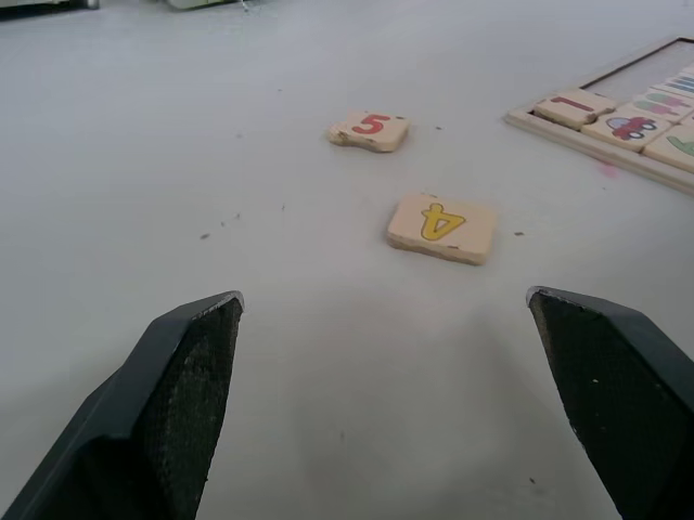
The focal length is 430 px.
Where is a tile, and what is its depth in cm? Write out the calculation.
Pixel: (449, 230)
Edge pixels: (392, 217), (491, 238)
Size in the image = sqrt((491 - 392)^2 + (238 - 217)^2) = 101 px
Real size ≈ 3.5 cm
Depth = focal length * real size / size in the image = 430 * 3.5 / 101 = 14.9 cm
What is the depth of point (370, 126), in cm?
20.7
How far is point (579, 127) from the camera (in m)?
0.204
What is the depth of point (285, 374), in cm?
11.4
